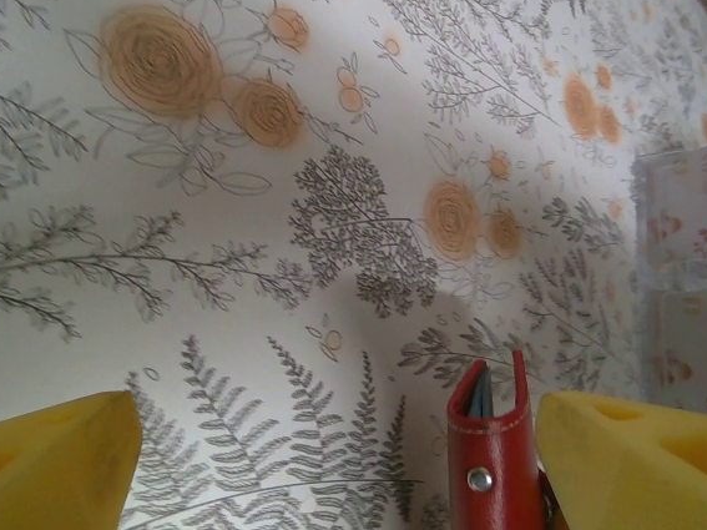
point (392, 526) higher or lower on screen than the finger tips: Lower.
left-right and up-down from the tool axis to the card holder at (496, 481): 4.0 centimeters right and 4.9 centimeters down.
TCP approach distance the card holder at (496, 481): 2.2 centimeters.
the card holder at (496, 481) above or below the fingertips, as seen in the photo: Below.
